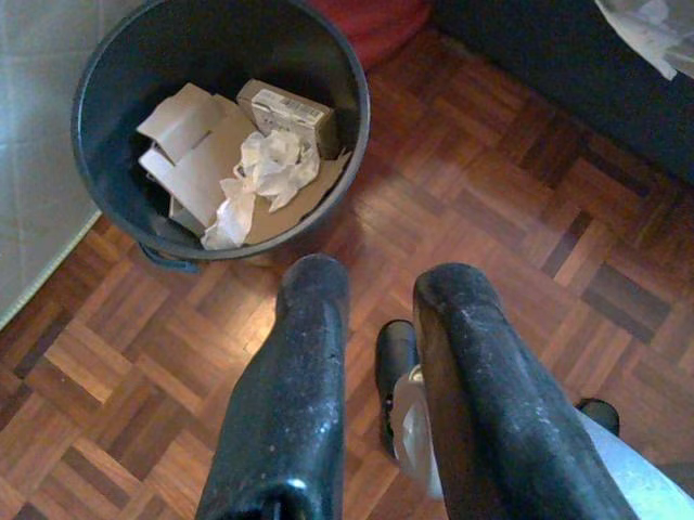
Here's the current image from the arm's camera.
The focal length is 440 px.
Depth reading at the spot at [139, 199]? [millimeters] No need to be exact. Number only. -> 501
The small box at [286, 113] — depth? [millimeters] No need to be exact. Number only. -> 552
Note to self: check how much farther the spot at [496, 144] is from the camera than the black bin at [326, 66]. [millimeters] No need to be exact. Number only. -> 208
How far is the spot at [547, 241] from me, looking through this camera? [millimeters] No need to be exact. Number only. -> 671
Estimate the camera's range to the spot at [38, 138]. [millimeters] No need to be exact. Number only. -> 524
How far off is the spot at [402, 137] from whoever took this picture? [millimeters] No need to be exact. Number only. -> 704
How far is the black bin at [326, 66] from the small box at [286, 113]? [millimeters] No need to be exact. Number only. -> 88
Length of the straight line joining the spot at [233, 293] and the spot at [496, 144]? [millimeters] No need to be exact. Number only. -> 473
